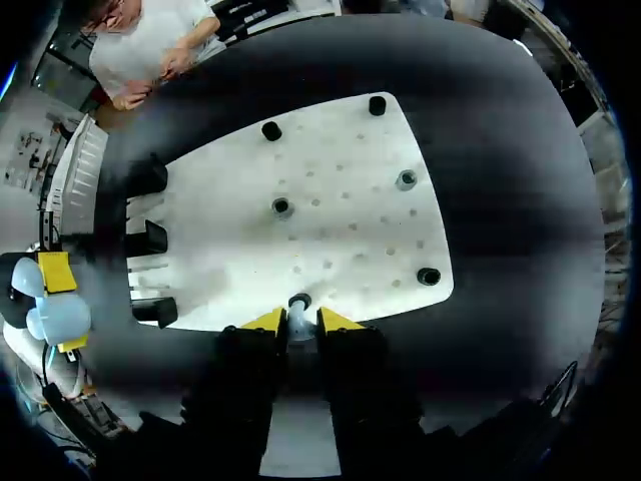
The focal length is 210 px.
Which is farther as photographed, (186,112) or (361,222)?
(186,112)

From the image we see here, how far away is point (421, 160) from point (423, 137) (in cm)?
2.4

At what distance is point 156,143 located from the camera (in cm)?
19.2

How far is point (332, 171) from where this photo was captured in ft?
0.45

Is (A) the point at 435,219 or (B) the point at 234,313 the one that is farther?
(B) the point at 234,313

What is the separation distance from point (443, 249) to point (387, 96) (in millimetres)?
122

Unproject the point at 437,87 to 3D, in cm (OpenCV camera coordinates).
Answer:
(11.6, -13.3, 13.2)

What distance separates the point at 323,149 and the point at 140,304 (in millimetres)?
198

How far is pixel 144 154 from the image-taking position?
19.6cm

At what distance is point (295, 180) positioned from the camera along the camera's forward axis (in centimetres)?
14.1

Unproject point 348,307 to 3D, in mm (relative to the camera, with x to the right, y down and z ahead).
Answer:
(24, 46, 126)

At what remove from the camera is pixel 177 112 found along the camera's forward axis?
19.1cm

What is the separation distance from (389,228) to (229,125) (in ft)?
0.53

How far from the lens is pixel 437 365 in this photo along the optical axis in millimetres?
112

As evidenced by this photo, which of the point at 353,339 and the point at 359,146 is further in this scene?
the point at 359,146

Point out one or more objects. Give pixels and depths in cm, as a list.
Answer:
- small earbud [298,304]: 12.1 cm

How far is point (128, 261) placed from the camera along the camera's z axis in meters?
0.17

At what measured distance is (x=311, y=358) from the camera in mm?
131
